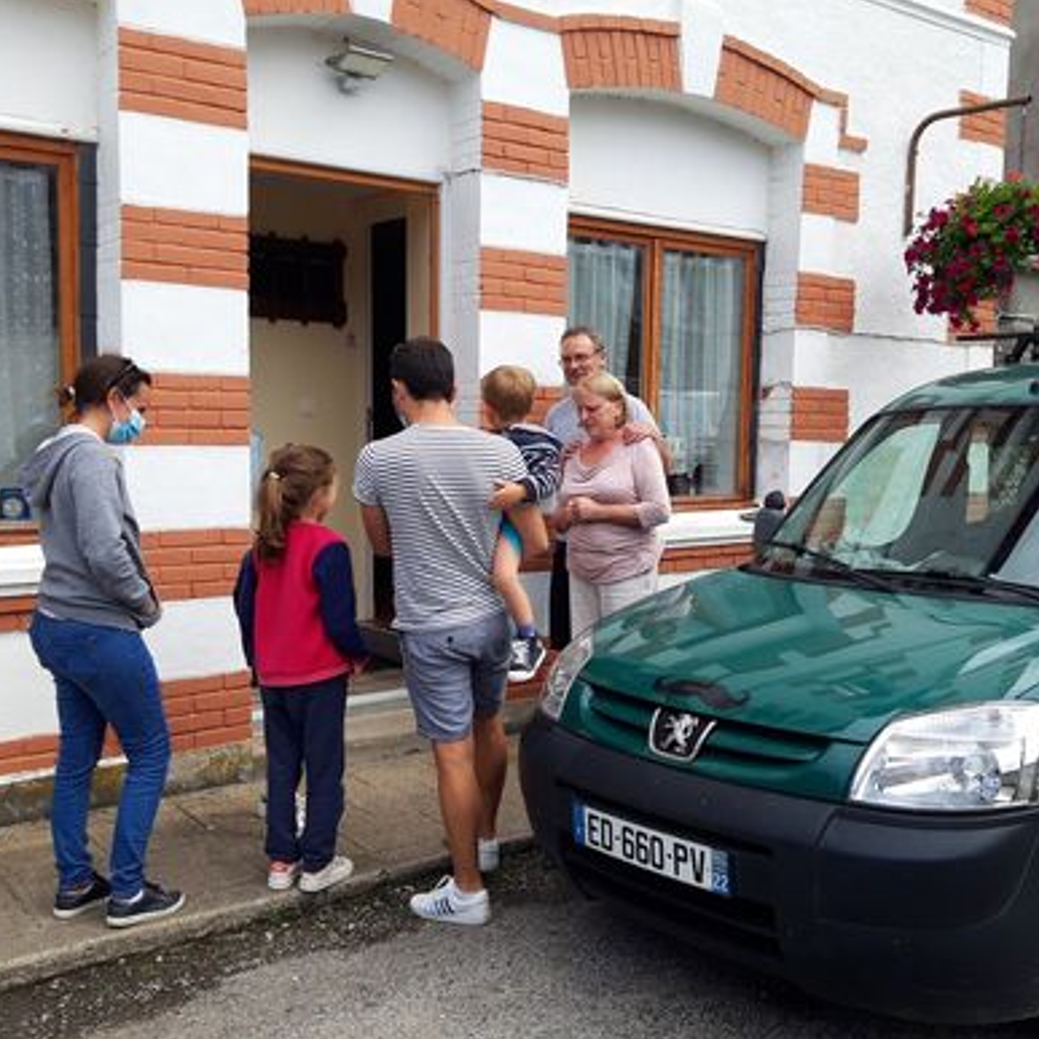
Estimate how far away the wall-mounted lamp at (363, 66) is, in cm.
572.7
